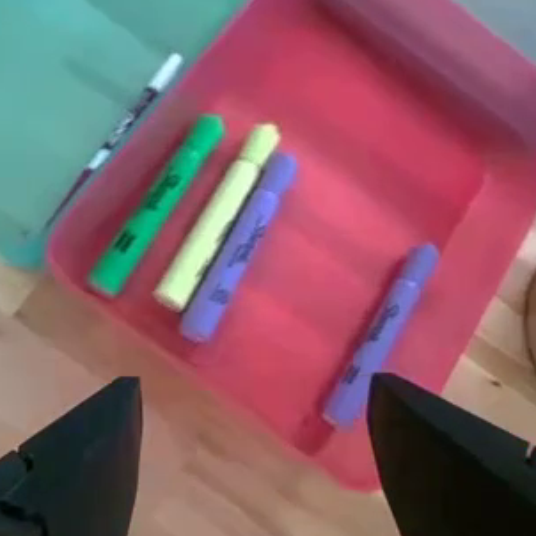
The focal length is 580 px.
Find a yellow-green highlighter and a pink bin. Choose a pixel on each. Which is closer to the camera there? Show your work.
Yellow-green highlighter: pixel (180, 283), depth ~ 30.1 cm
Pink bin: pixel (432, 128), depth ~ 37.1 cm
Compare the depths: 30.1 < 37.1
Closer to the camera: yellow-green highlighter
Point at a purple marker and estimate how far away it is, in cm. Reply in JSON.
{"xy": [348, 396], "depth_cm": 30.6}
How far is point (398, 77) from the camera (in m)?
0.36
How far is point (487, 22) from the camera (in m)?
1.50
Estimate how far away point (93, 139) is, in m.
0.33
